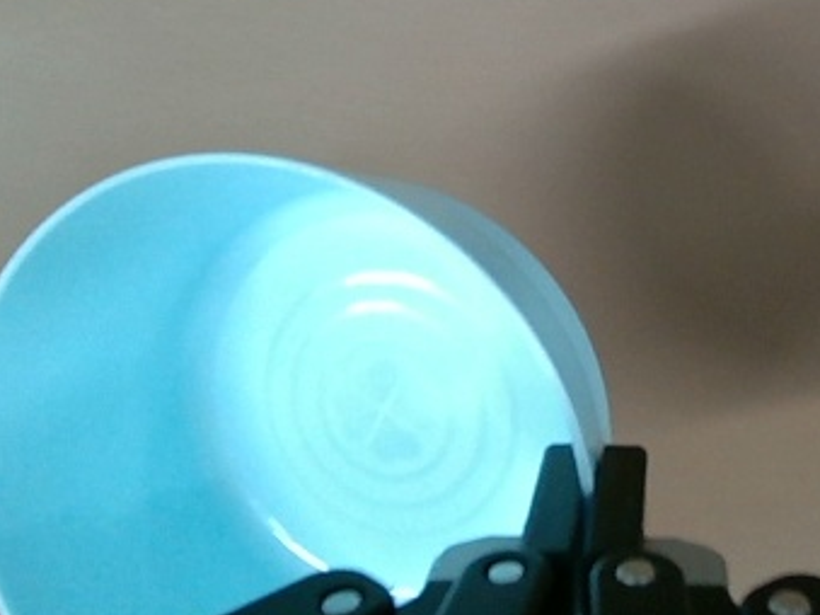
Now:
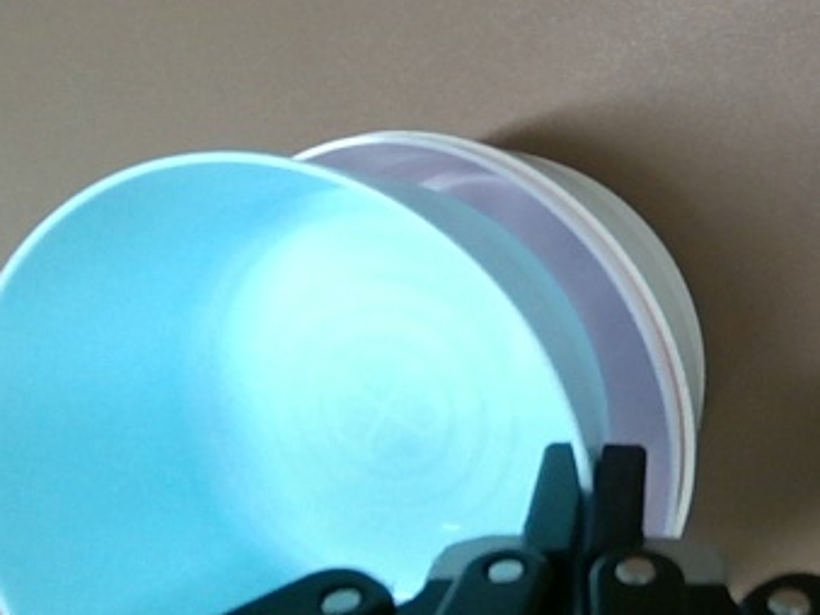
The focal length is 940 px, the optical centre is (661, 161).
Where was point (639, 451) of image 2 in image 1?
on the gripper
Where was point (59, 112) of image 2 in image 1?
out of view
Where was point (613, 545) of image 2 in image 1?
on the gripper
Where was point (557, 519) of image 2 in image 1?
on the gripper
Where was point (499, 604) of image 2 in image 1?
on the gripper
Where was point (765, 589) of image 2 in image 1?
on the gripper
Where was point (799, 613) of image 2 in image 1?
on the gripper
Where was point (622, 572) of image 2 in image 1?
on the gripper
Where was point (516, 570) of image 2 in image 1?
on the gripper
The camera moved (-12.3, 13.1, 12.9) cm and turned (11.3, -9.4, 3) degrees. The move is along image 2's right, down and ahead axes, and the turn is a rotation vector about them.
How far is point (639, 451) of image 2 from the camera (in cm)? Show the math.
In image 1: it moves with the camera, so can't triangulate
Depth by eye ~ 15.6 cm
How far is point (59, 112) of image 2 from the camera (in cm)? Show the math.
In image 1: out of view, so can't triangulate
Depth by eye ~ 28.6 cm
